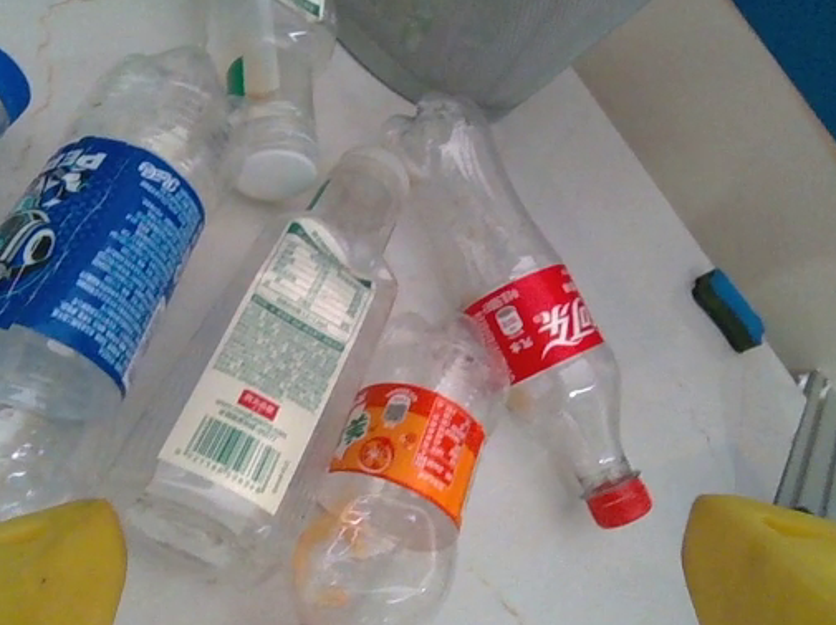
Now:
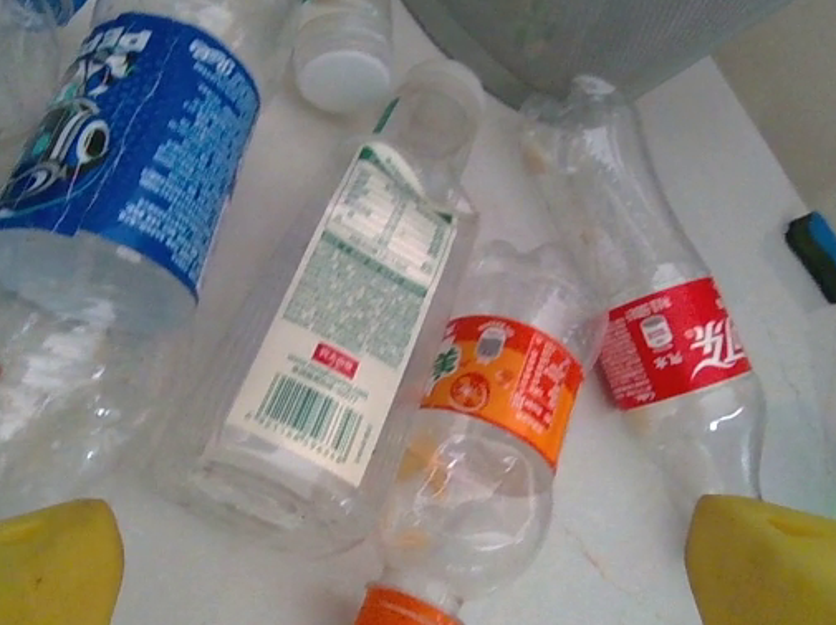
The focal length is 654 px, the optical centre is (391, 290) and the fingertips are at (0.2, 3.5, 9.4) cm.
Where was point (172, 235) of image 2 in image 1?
[102, 331]
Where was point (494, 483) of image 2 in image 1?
[398, 538]
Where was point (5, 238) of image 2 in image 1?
out of view
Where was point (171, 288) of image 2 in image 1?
[95, 379]
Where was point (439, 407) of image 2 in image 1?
[349, 470]
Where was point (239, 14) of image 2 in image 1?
[187, 139]
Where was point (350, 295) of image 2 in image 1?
[274, 348]
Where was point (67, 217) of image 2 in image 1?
[4, 312]
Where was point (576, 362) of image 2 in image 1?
[477, 423]
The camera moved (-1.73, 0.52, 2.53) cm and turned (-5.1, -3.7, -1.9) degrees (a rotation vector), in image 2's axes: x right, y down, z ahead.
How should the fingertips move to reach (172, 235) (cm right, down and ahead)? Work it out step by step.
Match in image 1: (102, 331)
Lens distortion: too large to triangulate
Depth ≈ 16.4 cm
Right of the camera = (x - centre x) × depth / focal length = (172 - 391) × 16.4 / 654 = -5.5 cm
Down from the camera = (y - centre y) × depth / focal length = (235 - 290) × 16.4 / 654 = -1.4 cm
Offset = (right, down, depth) - fingertips = (-5.5, -1.4, 16.4) - (0.2, 3.5, 9.4) = (-5.7, -4.9, 7.0) cm
Is that point where the fingertips would close? no
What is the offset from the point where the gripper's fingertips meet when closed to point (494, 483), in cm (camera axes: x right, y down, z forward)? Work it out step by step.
Match in image 1: (398, 538)
Lens distortion: small
Corrected for the turn = (398, 538) rotated by (5.1, 3.7, 1.9) degrees = (432, 475)
Parallax in x = 432 - 494 = -62 px
Pixels from centre = 432 - 391 = 41 px
Depth = (focal length × move right - pixels from centre × move ahead) / parallax = (654 × (-1.73) - 41 × 2.53) / (-62) = (-1131.42 - 103.73) / (-62) = -1235.15 / (-62) = 19.9 cm
Right of the camera = (x - centre x) × depth / focal length = (494 - 391) × 19.9 / 654 = 3.1 cm
Down from the camera = (y - centre y) × depth / focal length = (483 - 290) × 19.9 / 654 = 5.9 cm
Offset = (right, down, depth) - fingertips = (3.1, 5.9, 19.9) - (0.2, 3.5, 9.4) = (2.9, 2.4, 10.5) cm
Is that point where the fingertips would close? no
